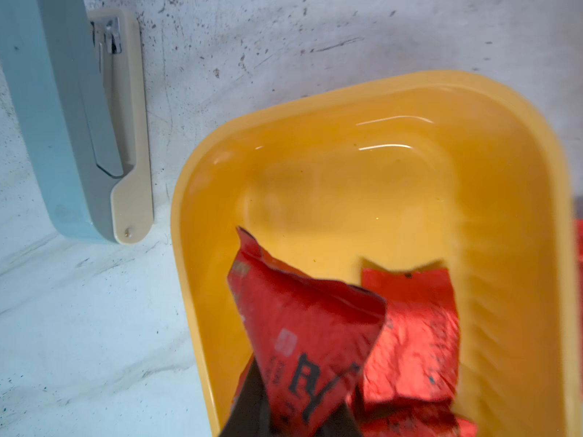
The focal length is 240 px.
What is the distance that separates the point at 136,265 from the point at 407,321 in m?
0.209

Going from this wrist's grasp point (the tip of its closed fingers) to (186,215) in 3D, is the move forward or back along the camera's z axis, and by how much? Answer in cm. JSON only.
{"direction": "forward", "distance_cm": 2.5}

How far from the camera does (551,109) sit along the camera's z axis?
0.138 meters

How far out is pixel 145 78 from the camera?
7.14 inches

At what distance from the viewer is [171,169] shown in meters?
0.188

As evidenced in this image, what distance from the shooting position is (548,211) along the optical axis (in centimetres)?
9.1

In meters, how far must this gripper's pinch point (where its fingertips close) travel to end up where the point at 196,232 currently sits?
0.073

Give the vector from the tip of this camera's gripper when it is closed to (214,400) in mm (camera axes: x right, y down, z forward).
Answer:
(-41, 39, 33)

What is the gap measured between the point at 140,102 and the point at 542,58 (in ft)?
0.835

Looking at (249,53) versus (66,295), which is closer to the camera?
(249,53)

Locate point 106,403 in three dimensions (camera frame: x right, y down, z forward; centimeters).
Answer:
(-17.5, 16.4, 23.6)

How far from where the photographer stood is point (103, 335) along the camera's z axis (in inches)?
8.84

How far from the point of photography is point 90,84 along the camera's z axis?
0.145 meters

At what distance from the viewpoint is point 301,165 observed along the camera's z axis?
6.48 inches

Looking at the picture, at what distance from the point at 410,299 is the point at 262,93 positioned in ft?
0.515

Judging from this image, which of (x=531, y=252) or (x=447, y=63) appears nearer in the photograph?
(x=531, y=252)

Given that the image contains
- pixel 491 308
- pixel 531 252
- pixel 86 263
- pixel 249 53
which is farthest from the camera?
pixel 86 263

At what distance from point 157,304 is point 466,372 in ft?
0.768

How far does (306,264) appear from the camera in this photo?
17.4 centimetres

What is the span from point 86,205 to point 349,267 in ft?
0.549

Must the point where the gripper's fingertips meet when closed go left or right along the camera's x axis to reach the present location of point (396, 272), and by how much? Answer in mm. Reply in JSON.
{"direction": "right", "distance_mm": 69}

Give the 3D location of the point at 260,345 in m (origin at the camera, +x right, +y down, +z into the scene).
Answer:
(-0.009, 0.033, 0.069)

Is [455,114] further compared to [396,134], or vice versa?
[396,134]

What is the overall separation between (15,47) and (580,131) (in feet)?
1.010

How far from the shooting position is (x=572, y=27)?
0.131 metres

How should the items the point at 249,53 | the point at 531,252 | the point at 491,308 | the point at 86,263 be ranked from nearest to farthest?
the point at 531,252
the point at 491,308
the point at 249,53
the point at 86,263

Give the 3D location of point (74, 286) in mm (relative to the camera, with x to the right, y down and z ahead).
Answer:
(-195, 57, 223)
